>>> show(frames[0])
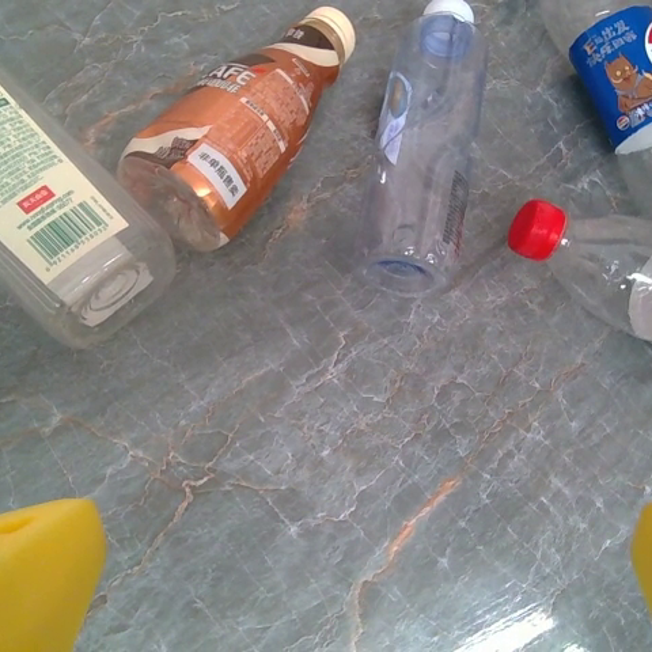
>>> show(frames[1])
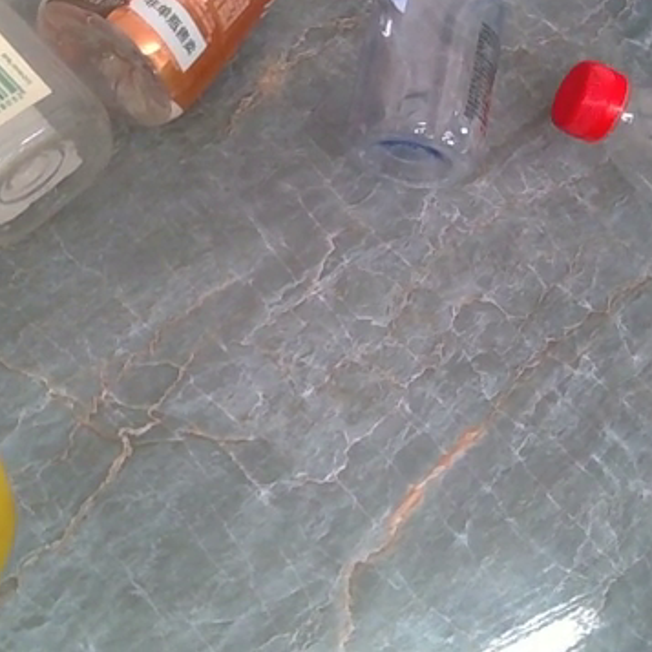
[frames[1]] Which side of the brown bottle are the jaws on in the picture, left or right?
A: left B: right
B: right
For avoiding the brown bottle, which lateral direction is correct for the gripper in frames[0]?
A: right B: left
A: right
